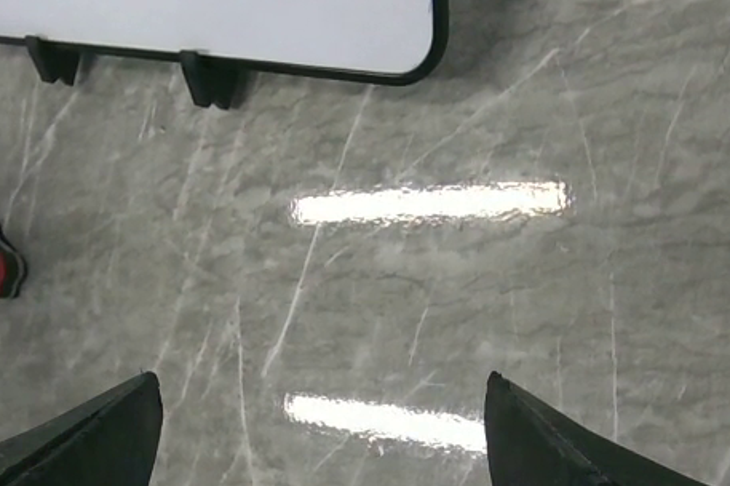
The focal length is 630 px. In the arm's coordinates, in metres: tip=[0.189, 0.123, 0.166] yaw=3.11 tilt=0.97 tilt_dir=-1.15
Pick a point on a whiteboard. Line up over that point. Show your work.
Whiteboard: pixel (320, 0)
Going straight down, the gripper lands at: (527, 343)
Offset right in the picture ≈ -0.081 m
Offset up in the picture ≈ 0.155 m
Picture right, in the arm's axes = (cos(yaw), sin(yaw)) = (cos(3.11), sin(3.11)) = (-1.000, 0.032)
Picture up, in the arm's axes = (-sin(yaw), cos(yaw)) = (-0.032, -1.000)
Move = offset right × picture right + offset up × picture up = -0.081 × (-1.000, 0.032) + 0.155 × (-0.032, -1.000) = (0.076, -0.158) m
Target = tip + move = (0.189, 0.123) + (0.076, -0.158) = (0.265, -0.035) m
Distance to move = √(0.076² + (-0.158)²) = 0.175 m
Lined up to begin with (within 0.02 m)? 0.175 ≥ 0.02, so no
